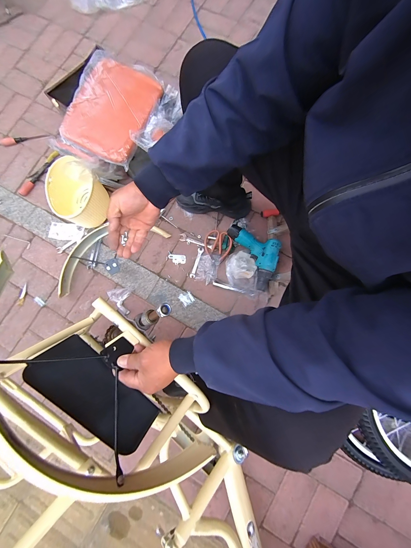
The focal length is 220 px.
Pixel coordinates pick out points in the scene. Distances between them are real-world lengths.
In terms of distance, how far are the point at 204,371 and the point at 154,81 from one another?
903 millimetres

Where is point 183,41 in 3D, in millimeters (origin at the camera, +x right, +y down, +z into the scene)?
(-97, -1048, 1004)

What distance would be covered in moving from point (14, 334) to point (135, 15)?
1467mm

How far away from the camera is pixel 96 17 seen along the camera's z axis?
3.383 ft

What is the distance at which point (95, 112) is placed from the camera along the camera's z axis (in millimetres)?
731

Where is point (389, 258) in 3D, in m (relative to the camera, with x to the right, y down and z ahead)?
(0.147, -0.012, 0.179)

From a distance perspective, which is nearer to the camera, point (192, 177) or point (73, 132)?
point (192, 177)

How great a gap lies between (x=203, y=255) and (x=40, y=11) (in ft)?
4.791

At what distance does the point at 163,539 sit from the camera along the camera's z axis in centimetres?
46.7

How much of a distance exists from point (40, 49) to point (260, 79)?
1372 mm

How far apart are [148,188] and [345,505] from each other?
1020 mm

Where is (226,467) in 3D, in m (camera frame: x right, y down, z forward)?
(0.055, 0.497, 0.573)

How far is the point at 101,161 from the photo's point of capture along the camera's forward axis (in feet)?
2.413

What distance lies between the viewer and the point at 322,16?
216 mm

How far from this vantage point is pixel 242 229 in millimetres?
770

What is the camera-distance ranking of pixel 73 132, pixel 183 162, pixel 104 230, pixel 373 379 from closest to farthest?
pixel 373 379, pixel 183 162, pixel 73 132, pixel 104 230

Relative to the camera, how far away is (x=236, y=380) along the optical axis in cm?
29.0

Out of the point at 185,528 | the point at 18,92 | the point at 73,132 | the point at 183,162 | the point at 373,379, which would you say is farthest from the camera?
the point at 18,92

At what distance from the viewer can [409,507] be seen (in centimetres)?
64.4

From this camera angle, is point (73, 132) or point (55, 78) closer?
point (73, 132)

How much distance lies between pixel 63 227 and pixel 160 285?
1.494 feet

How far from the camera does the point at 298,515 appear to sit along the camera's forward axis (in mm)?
654

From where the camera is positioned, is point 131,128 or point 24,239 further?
point 24,239
